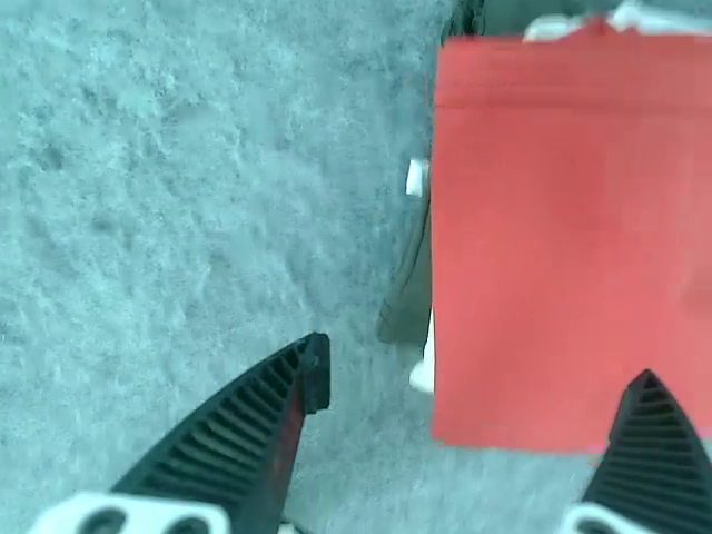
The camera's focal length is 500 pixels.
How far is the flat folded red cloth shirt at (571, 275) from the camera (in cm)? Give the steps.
True size ~ 15.3 cm
Opposite edges: (571, 31), (571, 452)
Size in the image = 452 - 31 = 421 px
Distance from the camera = focal length * true size / size in the image = 500 * 15.3 / 421 = 18.2 cm
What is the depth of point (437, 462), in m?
0.268
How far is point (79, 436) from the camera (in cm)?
26.0
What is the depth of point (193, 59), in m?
0.216
